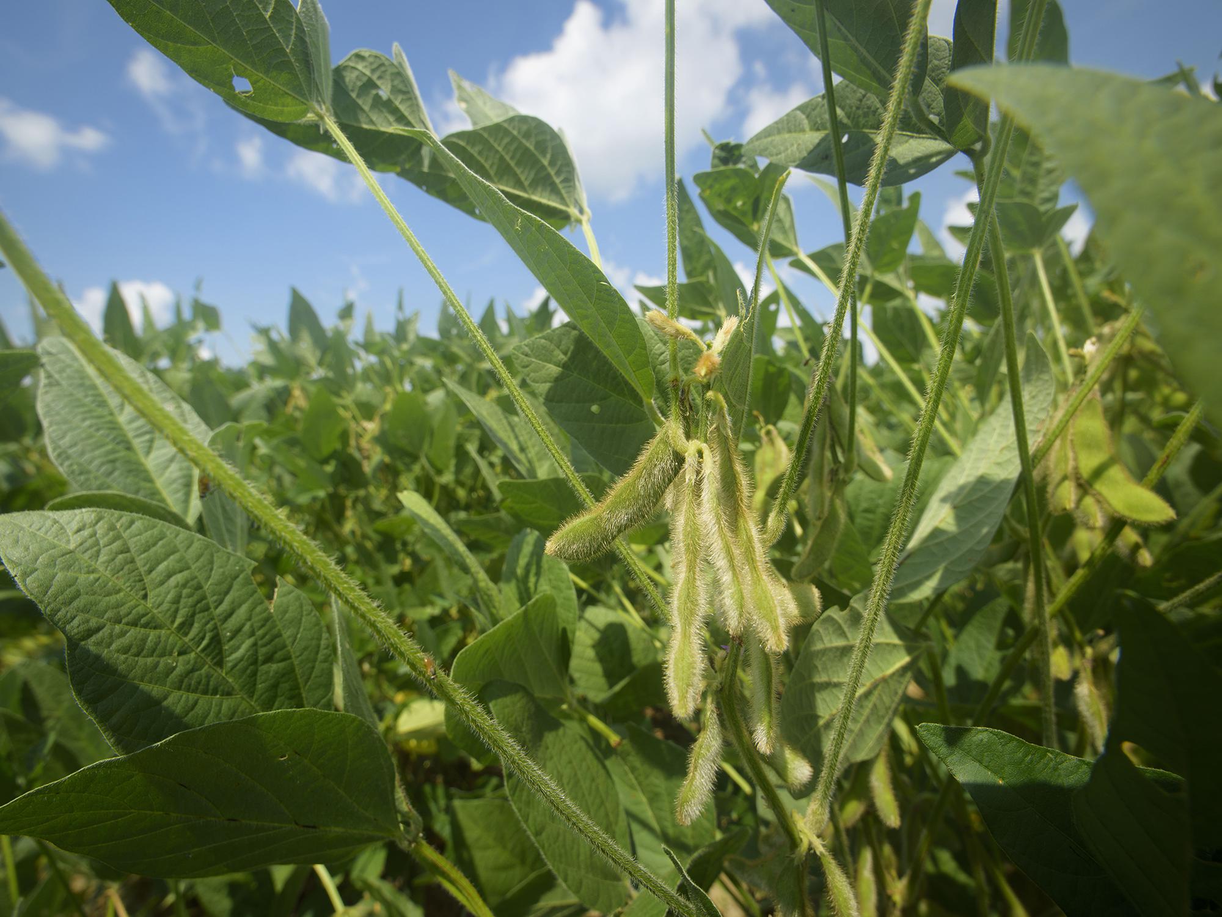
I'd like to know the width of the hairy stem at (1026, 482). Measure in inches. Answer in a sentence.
My estimate is 0.1 inches.
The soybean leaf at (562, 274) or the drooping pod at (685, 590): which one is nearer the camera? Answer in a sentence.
Pretty sure it's the drooping pod.
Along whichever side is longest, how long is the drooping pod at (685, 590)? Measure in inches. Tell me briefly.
Probably 2.0 inches.
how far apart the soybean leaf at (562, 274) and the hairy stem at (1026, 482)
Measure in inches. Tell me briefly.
About 4.7 inches apart.
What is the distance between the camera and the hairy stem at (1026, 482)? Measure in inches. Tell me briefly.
Approximately 7.2 inches.
